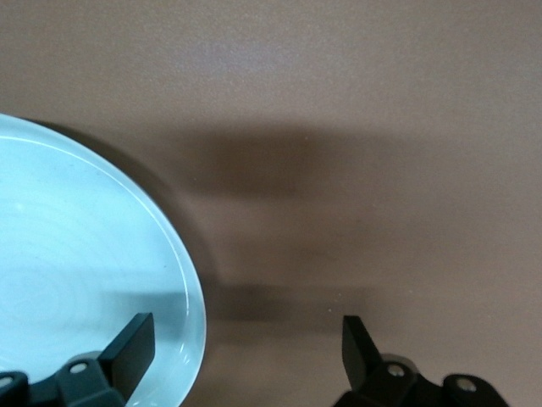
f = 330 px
- up or down, end-effector frame, gripper line to the plate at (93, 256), how far
A) 36 millimetres down
B) 36 millimetres up
- B)
- Is the plate left or right of the gripper, and by how much?
A) 76 millimetres right
B) 76 millimetres left
- B)
- What is the distance between the camera and the plate?
A) 157 millimetres
B) 312 millimetres
- A)
